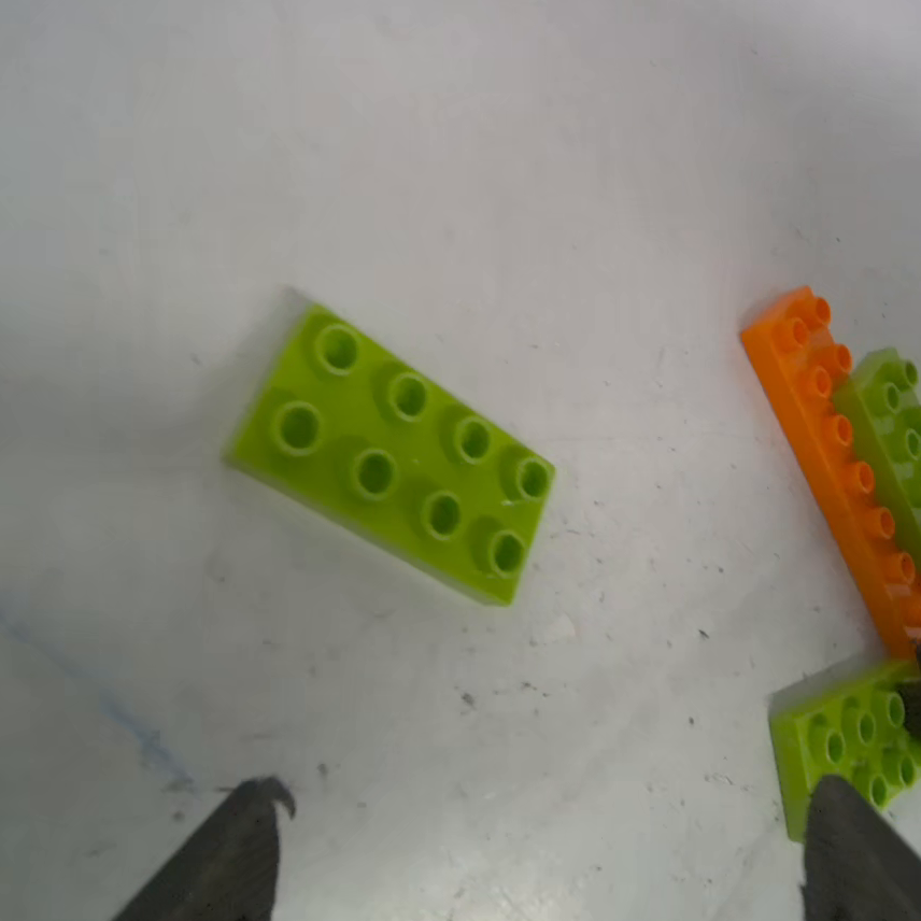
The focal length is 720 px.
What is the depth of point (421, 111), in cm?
17.2
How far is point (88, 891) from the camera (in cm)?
11.0
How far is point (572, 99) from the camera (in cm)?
20.2
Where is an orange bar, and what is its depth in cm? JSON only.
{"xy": [796, 355], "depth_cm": 22.6}
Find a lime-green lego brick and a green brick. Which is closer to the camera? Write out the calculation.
Lime-green lego brick: pixel (359, 436), depth ≈ 13.8 cm
Green brick: pixel (897, 444), depth ≈ 22.9 cm
Compare the depths: 13.8 < 22.9
Closer to the camera: lime-green lego brick
